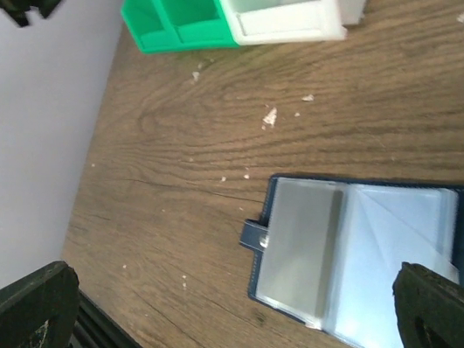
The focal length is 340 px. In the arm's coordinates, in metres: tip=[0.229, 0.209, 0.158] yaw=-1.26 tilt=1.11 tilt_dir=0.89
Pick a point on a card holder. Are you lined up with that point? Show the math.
Card holder: at (364, 275)
Going straight down, the gripper lands at: (433, 296)
Offset right in the image: about -0.030 m
Offset up in the image: about 0.012 m
Image right, in the arm's axes = (cos(yaw), sin(yaw)) = (cos(-1.26), sin(-1.26)) = (0.306, -0.952)
Image up, in the arm's axes = (-sin(yaw), cos(yaw)) = (0.952, 0.306)
Move = offset right * image right + offset up * image up = -0.030 * (0.306, -0.952) + 0.012 * (0.952, 0.306) = (0.002, 0.032) m
Target = tip + move = (0.229, 0.209) + (0.002, 0.032) = (0.231, 0.241) m
Distance to move = sqrt(0.002^2 + 0.032^2) = 0.032 m
Lined up (within 0.02 m)? 0.032 >= 0.02, so no
